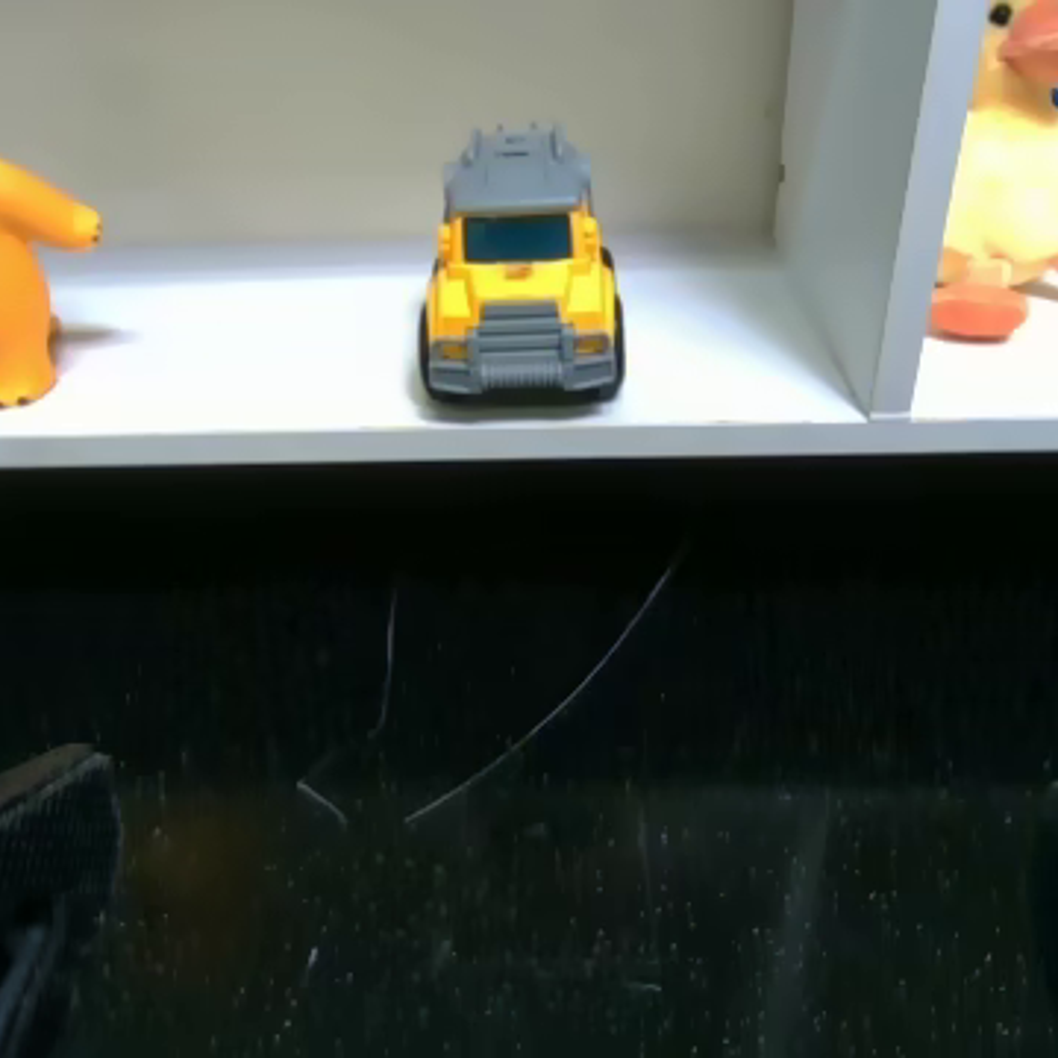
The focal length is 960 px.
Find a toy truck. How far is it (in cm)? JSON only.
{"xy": [521, 321], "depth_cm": 27.5}
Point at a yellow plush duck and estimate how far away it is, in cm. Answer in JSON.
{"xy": [1024, 174], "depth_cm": 32.8}
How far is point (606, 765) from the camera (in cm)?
30.1
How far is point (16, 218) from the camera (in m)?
0.304
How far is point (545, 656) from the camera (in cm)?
34.5
